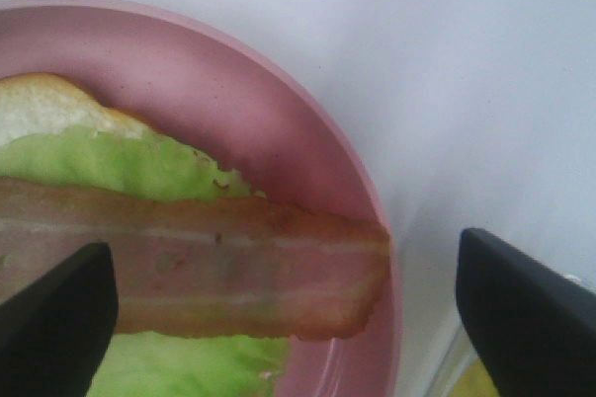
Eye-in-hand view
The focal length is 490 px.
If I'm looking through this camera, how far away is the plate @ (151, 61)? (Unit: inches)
6.7 inches
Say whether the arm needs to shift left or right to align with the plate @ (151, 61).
Left
